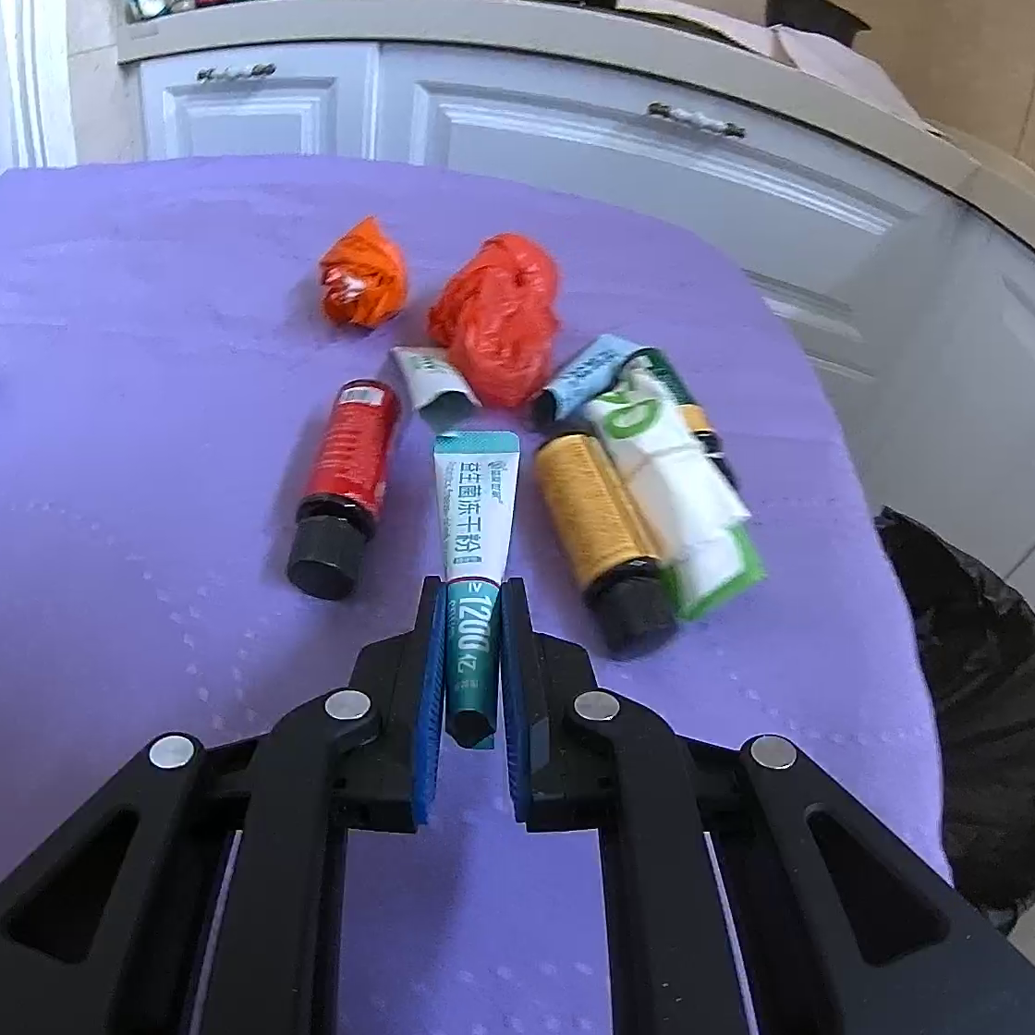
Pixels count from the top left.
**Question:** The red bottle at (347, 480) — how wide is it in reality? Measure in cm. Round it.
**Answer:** 2

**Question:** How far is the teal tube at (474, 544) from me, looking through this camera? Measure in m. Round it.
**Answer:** 0.13

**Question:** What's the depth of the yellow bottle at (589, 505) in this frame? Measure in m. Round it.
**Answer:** 0.16

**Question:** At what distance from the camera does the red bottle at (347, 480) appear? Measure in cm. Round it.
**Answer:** 16

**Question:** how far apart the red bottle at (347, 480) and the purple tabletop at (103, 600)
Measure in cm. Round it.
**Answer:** 8

